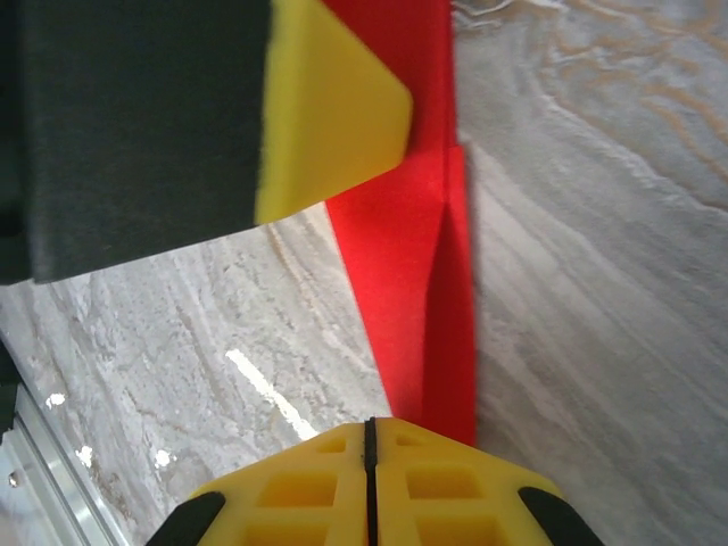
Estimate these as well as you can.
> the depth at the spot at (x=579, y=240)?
8.3 cm
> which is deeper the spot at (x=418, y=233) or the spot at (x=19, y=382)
The spot at (x=19, y=382)
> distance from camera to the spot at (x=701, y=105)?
7.1 cm
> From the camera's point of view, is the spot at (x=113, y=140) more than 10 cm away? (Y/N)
N
